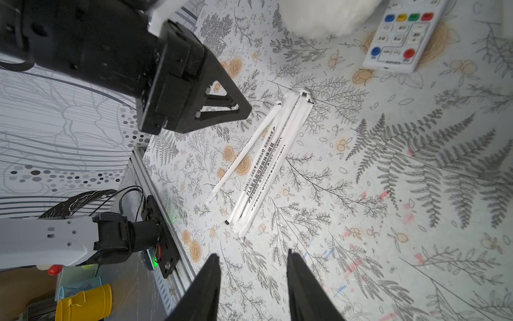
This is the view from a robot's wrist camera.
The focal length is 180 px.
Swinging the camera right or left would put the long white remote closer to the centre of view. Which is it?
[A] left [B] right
B
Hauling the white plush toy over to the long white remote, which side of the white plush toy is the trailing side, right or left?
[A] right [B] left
B
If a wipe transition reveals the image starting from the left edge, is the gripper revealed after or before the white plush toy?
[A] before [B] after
A
